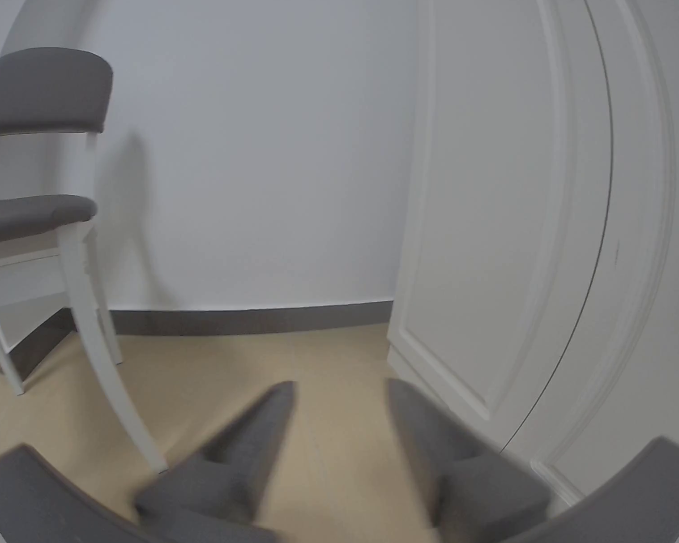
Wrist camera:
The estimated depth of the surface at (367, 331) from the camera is 0.807 m.
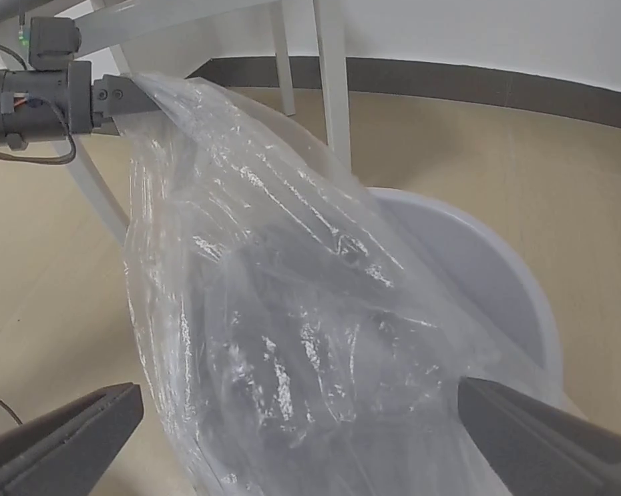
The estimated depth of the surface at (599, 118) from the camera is 0.643 m.
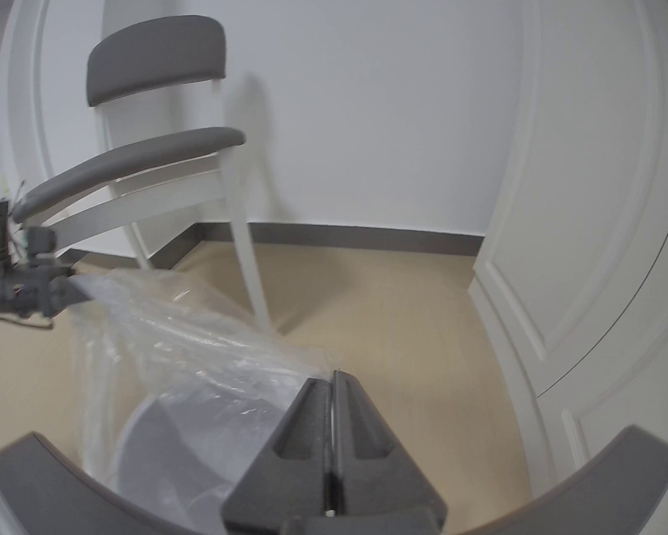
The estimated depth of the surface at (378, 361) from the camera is 0.451 m.
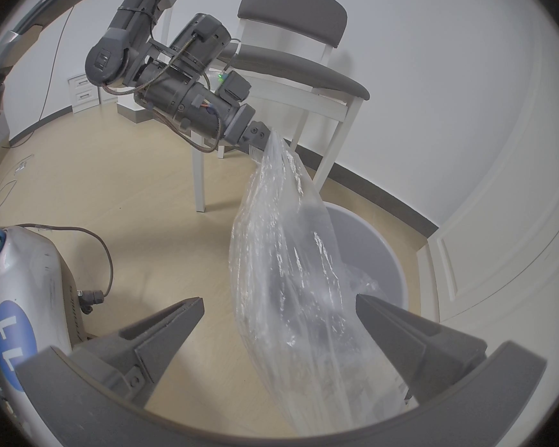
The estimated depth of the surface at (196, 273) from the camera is 0.370 m.
